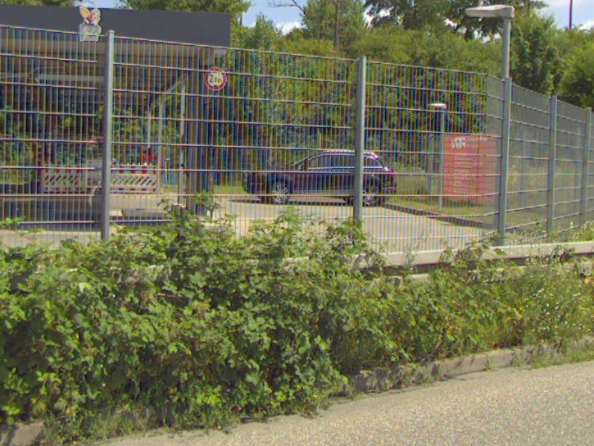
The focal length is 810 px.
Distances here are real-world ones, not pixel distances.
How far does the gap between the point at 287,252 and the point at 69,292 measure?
1.92 meters

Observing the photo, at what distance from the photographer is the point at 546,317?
7.29 meters

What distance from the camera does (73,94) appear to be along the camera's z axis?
32443 millimetres

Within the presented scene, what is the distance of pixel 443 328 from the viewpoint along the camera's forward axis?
6.47 metres

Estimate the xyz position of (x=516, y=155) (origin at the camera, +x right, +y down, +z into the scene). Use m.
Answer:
(2.63, -0.81, 10.34)

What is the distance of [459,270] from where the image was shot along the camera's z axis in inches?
283

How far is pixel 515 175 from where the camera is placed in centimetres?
1038

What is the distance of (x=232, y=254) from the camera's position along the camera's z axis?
5708 millimetres

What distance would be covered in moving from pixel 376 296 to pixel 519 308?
6.45ft

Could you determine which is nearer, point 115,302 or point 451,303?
point 115,302

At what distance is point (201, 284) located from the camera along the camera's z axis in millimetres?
5492

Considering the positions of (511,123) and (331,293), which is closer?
(331,293)

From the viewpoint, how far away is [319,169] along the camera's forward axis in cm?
743

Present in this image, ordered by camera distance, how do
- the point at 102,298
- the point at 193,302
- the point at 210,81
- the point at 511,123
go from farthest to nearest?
the point at 210,81, the point at 511,123, the point at 193,302, the point at 102,298

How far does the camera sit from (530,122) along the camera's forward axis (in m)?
10.9

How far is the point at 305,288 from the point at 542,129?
7.34m

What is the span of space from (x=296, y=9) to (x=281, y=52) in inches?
1274

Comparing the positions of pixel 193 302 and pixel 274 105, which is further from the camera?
pixel 274 105

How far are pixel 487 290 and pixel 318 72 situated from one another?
36477 mm

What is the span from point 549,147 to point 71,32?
8.00m

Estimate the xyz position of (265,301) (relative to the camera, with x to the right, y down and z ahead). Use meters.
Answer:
(-0.22, 0.49, 5.38)

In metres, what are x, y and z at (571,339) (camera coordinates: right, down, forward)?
(2.32, 0.95, 7.50)

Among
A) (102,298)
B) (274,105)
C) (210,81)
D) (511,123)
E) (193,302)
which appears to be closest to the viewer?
(102,298)
